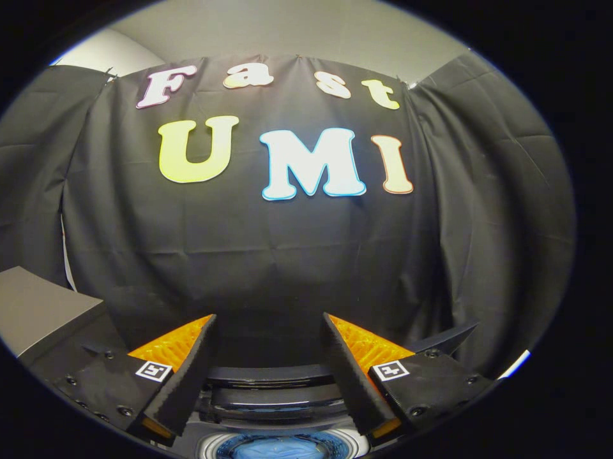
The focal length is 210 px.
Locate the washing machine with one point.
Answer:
(275, 408)

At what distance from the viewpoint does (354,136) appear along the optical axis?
29.13 inches

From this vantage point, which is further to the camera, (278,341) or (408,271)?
(408,271)

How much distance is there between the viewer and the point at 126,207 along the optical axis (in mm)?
556

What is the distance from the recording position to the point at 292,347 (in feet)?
2.32

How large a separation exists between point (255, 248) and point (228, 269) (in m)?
0.12

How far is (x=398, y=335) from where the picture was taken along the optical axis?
853 millimetres

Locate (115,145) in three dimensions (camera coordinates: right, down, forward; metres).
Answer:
(-0.749, -0.422, 0.507)

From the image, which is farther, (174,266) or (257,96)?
(257,96)

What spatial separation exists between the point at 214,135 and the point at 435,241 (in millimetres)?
979

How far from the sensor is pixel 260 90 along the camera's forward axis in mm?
689

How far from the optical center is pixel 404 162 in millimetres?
803

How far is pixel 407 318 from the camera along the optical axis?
83.7 centimetres

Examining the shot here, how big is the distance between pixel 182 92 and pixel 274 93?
422 mm

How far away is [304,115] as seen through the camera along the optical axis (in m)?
0.71

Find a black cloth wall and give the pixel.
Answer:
(269, 255)

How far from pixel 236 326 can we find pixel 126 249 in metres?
0.54

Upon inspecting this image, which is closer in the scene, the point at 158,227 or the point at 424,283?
the point at 158,227

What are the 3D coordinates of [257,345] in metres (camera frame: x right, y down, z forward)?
(-0.176, 0.518, 0.680)
